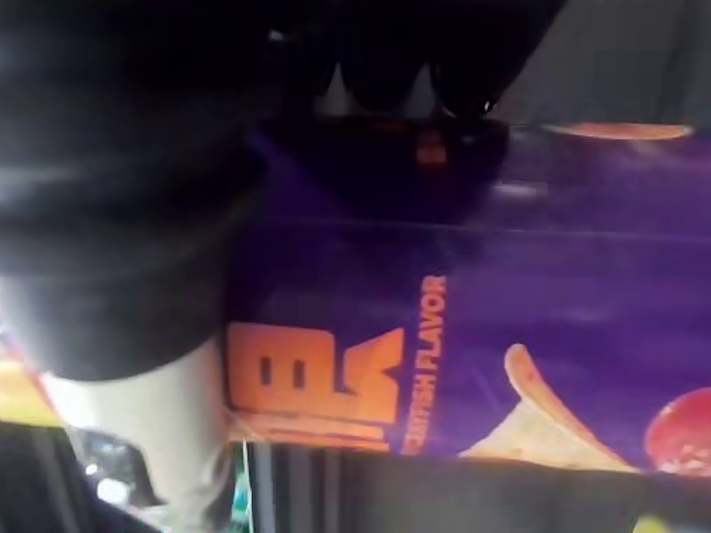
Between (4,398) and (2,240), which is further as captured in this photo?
(4,398)

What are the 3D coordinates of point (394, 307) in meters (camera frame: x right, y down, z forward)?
(0.006, 0.007, 0.074)

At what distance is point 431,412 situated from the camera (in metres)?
0.079

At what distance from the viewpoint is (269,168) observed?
76 millimetres

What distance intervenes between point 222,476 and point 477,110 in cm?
10.2

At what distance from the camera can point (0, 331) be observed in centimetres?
7.3

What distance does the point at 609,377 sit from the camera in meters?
0.076

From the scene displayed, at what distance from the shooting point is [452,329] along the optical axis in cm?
7.5

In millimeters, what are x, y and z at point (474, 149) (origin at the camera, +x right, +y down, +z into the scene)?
(21, -21, 81)

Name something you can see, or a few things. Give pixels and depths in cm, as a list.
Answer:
- purple can (504, 338): 7.5 cm

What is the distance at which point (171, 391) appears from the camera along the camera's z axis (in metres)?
0.062

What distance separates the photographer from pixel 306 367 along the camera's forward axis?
0.077 metres

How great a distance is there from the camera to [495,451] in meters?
0.082

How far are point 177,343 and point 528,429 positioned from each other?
0.206 feet

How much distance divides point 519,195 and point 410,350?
3.2 centimetres

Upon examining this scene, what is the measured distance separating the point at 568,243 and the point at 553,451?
38mm

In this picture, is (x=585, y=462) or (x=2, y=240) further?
(x=585, y=462)
